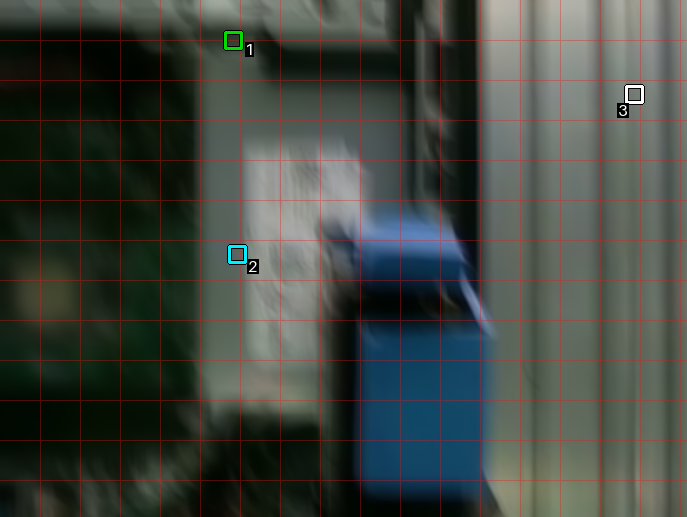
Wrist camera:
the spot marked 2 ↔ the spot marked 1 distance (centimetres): 7.8
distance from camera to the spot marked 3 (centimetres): 46.4
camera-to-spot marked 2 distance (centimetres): 30.1
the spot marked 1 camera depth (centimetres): 29.3
